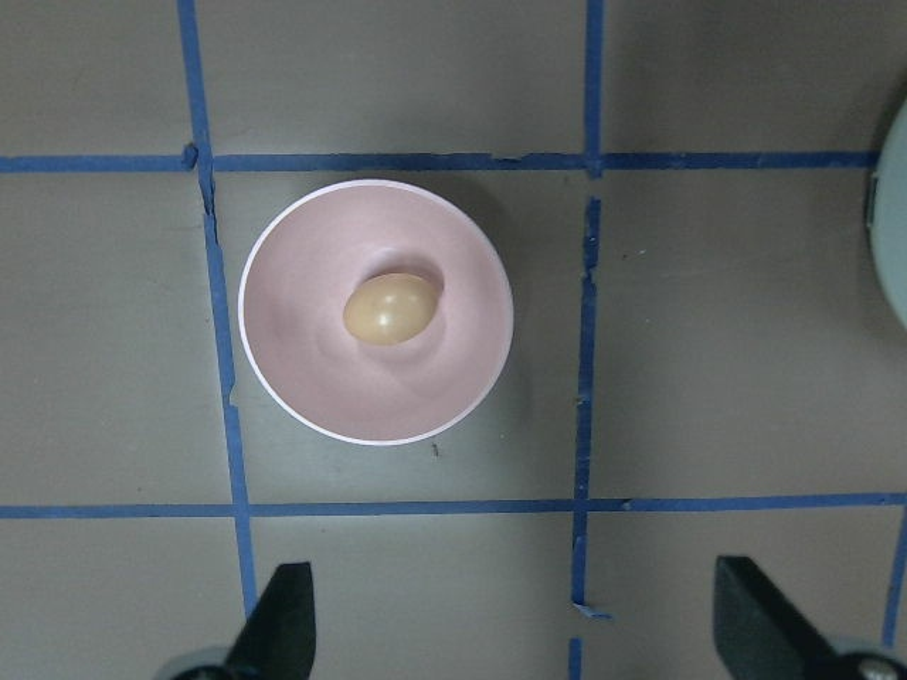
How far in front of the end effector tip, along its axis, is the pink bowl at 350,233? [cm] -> 24.6 centimetres
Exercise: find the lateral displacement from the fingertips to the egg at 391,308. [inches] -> 2.1 inches to the left
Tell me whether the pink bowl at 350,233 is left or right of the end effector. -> left
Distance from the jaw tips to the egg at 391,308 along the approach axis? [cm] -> 22.9 centimetres
